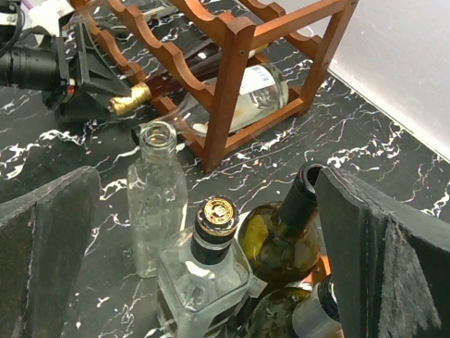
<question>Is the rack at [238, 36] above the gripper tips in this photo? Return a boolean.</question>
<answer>True</answer>
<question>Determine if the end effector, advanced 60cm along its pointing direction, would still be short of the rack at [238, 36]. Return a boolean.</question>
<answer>False</answer>
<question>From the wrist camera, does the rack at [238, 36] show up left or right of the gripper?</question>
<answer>right</answer>
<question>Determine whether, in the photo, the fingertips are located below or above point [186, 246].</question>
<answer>Above</answer>
